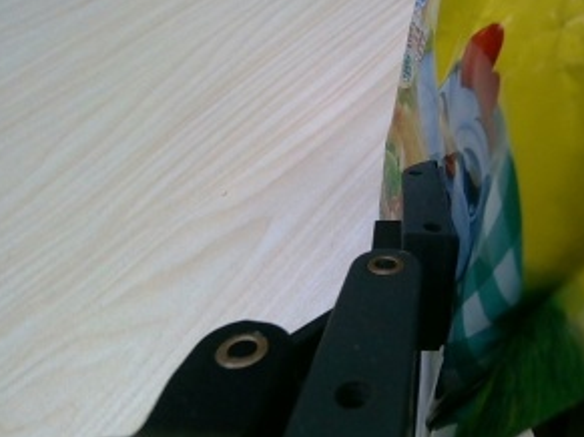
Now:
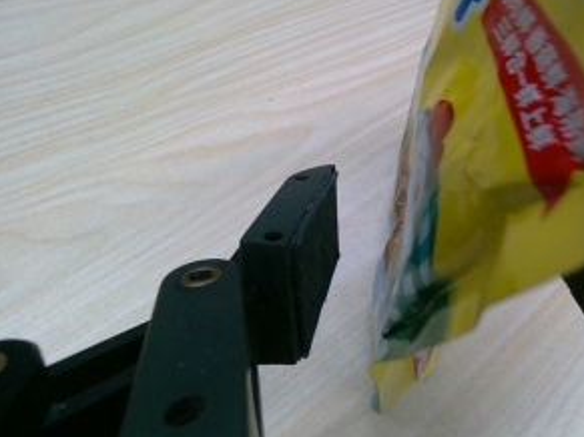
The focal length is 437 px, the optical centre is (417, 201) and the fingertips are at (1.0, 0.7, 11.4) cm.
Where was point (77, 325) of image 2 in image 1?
out of view
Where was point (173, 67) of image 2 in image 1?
[125, 182]
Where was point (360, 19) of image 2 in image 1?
[310, 60]
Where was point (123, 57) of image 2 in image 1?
[76, 185]
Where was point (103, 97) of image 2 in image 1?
[61, 240]
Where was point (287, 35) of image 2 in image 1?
[236, 105]
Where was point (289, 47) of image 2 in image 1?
[239, 120]
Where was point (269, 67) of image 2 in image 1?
[220, 152]
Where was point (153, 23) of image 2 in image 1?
[102, 135]
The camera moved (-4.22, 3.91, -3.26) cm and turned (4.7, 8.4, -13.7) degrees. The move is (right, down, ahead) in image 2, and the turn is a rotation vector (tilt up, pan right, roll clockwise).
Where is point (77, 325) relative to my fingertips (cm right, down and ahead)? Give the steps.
Match in image 1: out of view, so can't triangulate
Depth ~ 14.1 cm
Right of the camera ~ -11.1 cm
Down from the camera ~ 4.1 cm
From the fingertips = (right, down, depth) - fingertips = (-11.1, 4.1, 14.1) - (1.0, 0.7, 11.4) = (-12.1, 3.4, 2.7) cm
If I closed now, would that point be between the fingertips? no
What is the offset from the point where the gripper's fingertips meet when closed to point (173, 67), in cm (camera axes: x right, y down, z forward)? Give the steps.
Match in image 1: (125, 182)
Lens distortion: small
Without the rotation = (125, 182) rotated by (-4.7, -8.4, 13.7) degrees = (35, 133)
Shift in x = 35 - 173 = -138 px
Pixels from centre = 35 - 417 = -382 px
Depth = (focal length * move right - pixels from centre * move ahead) / shift = (437 * (-4.22) - (-382) * (-3.26)) / (-138) = (-1844.14 - 1245.32) / (-138) = -3089.46 / (-138) = 22.4 cm
Right of the camera = (x - centre x) * depth / focal length = (173 - 417) * 22.4 / 437 = -12.5 cm
Down from the camera = (y - centre y) * depth / focal length = (67 - 201) * 22.4 / 437 = -6.9 cm
From the fingertips = (right, down, depth) - fingertips = (-12.5, -6.9, 22.4) - (1.0, 0.7, 11.4) = (-13.5, -7.6, 11.0) cm
If I closed now, would that point be between the fingertips? no
